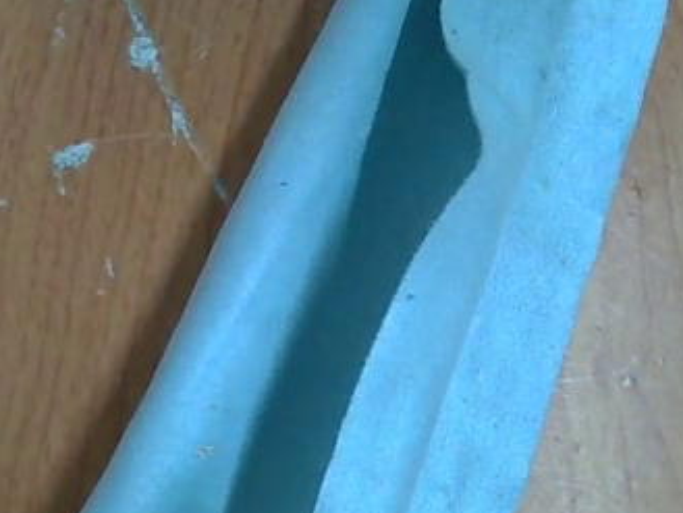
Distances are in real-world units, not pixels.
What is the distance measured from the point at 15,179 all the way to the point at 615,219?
0.10 meters

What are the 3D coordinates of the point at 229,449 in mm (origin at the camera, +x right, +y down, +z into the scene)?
(-16, 27, 111)

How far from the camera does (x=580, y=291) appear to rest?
0.14 m

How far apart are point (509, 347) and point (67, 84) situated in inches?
3.22

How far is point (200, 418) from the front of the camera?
4.31 inches

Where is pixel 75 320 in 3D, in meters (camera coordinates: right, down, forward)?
(-0.040, 0.010, 0.120)

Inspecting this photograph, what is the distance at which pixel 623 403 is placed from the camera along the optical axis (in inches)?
5.30

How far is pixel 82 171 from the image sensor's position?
12.7cm

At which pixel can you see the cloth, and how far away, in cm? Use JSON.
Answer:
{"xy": [393, 308], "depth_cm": 11.9}

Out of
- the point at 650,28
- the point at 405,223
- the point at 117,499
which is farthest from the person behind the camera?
the point at 650,28

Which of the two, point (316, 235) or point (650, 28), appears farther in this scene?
point (650, 28)

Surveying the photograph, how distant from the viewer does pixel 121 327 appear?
12.2 cm

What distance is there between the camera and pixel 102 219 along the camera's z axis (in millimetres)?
126

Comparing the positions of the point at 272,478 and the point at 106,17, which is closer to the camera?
the point at 272,478

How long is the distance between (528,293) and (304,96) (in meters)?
0.05

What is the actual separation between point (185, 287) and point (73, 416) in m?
0.03

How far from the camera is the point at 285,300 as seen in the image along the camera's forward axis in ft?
0.39

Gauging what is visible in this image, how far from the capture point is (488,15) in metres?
0.14
